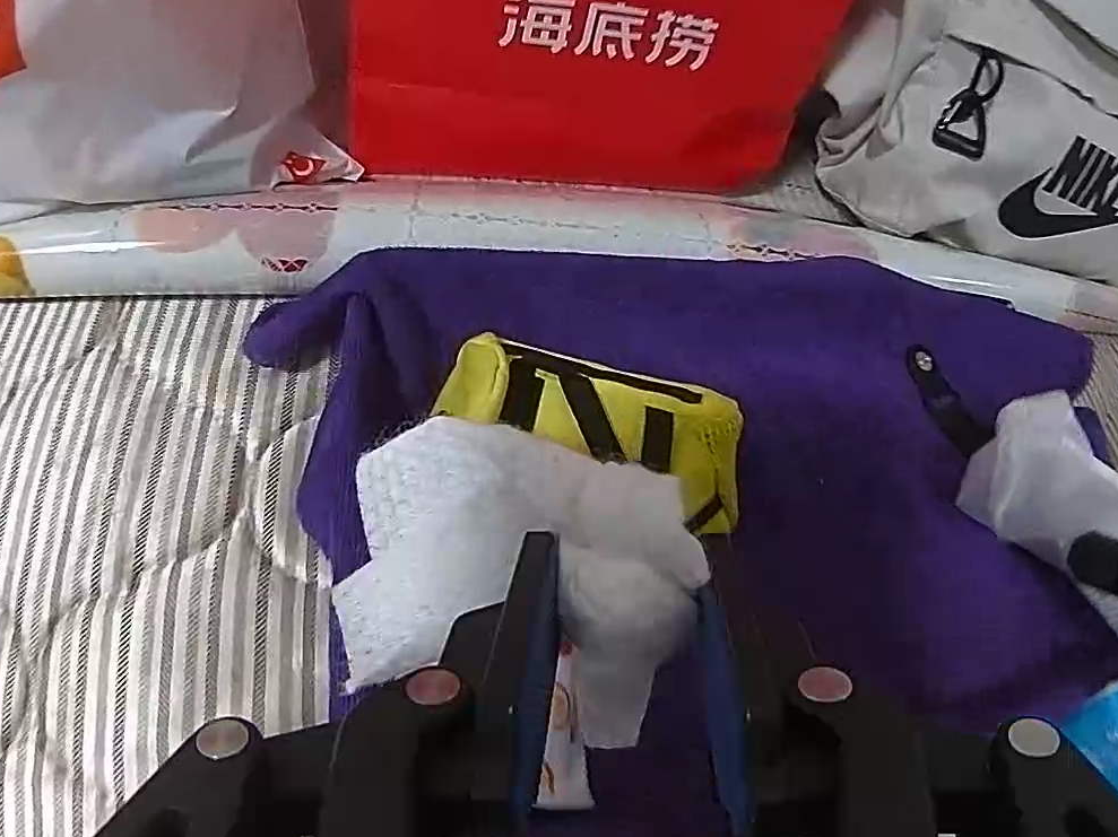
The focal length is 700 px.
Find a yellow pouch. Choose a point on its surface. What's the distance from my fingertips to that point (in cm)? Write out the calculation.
Where the fingertips would meet: pixel (623, 559), depth: about 13.1 cm
Yellow pouch: pixel (603, 413), depth: about 24.0 cm
Forward = object depth - fingertip depth = 24.0 - 13.1 = 10.9 cm
Right of the fingertips: about -0.7 cm
Down from the fingertips: about -2.2 cm
Distance = sqrt(forward^2 + right^2 + down^2) = sqrt(10.9^2 + (-0.7)^2 + (-2.2)^2) = 11.1 cm
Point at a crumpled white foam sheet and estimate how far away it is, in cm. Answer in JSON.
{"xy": [478, 509], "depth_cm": 12.0}
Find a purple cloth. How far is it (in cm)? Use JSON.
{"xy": [817, 385], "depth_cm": 29.9}
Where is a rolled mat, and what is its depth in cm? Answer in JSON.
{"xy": [184, 250], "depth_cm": 22.5}
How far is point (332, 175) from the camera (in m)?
0.296
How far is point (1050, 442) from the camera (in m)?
0.248
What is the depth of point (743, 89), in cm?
31.4
